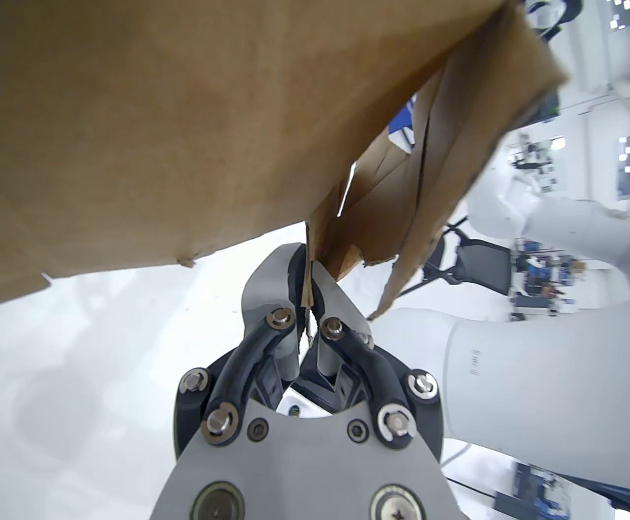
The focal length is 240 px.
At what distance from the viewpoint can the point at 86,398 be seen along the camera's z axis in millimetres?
227

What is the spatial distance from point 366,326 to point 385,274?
1.910 meters

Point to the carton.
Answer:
(196, 123)

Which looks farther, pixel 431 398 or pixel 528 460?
pixel 528 460

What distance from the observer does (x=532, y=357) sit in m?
0.311

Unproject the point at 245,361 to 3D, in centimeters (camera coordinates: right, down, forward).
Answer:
(-1.9, 3.0, 7.4)

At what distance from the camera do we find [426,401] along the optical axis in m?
0.067

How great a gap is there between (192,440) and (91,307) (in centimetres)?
26.8

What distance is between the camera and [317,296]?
108 millimetres

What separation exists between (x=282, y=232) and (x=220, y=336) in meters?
0.195

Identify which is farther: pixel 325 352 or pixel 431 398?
pixel 325 352

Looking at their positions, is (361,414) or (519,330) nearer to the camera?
(361,414)

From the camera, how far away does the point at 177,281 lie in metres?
0.296

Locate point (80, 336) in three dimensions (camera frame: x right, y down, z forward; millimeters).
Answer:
(-233, 73, 229)

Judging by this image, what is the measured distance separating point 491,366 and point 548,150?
6.502 metres

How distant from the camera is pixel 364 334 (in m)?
0.090

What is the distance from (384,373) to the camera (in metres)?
0.071

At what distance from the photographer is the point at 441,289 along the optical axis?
281.1 cm
